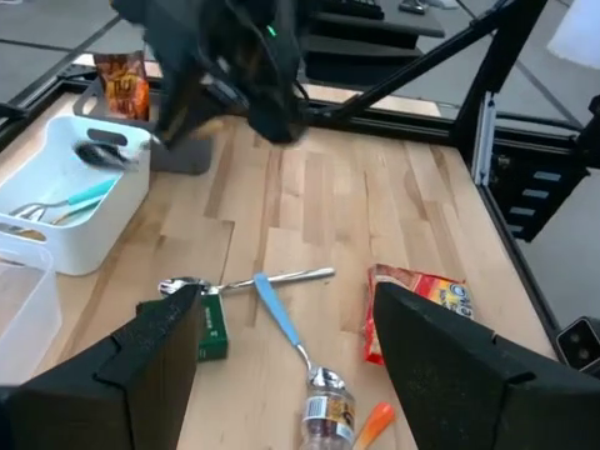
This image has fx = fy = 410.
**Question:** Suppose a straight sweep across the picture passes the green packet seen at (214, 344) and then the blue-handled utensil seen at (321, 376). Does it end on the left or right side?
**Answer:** right

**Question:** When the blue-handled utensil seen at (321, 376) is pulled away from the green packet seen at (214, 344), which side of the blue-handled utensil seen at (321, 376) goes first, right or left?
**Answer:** right

